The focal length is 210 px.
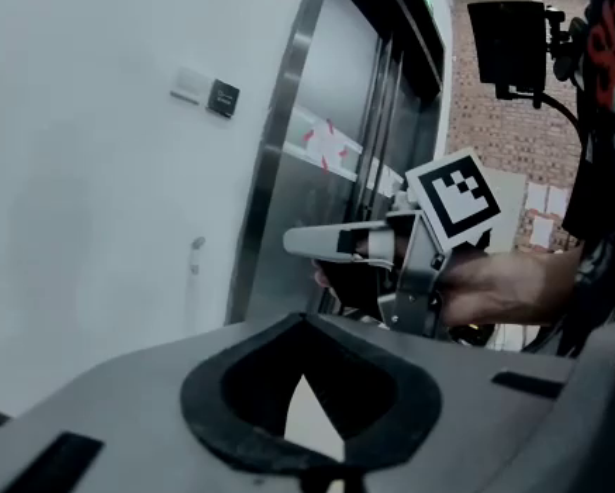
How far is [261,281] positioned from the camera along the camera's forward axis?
3.409ft

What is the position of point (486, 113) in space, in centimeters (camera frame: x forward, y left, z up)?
(182.8, -220.5, 153.1)

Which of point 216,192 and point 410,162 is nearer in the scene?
point 216,192

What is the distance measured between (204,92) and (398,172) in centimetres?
181.2

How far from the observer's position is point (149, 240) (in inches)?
19.85

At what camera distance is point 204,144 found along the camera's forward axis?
52.2 centimetres

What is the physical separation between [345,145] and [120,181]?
117.6 cm

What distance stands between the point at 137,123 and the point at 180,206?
0.251 m

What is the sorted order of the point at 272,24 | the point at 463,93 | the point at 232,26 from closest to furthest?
1. the point at 232,26
2. the point at 272,24
3. the point at 463,93

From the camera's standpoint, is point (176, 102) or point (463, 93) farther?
point (463, 93)

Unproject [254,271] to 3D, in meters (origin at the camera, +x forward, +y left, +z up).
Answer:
(0.766, 0.195, -0.092)

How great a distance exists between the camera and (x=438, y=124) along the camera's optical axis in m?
1.799

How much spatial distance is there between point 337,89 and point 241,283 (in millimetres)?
1137

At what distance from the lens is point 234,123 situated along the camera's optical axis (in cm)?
55.7

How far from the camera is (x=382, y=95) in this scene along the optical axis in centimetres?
123.6

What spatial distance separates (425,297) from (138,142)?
0.636 m

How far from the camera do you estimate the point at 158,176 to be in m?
0.466

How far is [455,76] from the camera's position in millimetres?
1948

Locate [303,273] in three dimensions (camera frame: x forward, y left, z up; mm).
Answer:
(1279, 25, -166)

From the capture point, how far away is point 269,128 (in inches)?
23.91

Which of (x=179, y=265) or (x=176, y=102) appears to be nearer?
(x=176, y=102)

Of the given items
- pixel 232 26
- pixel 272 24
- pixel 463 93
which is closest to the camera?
pixel 232 26

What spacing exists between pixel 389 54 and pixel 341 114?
2.431 ft
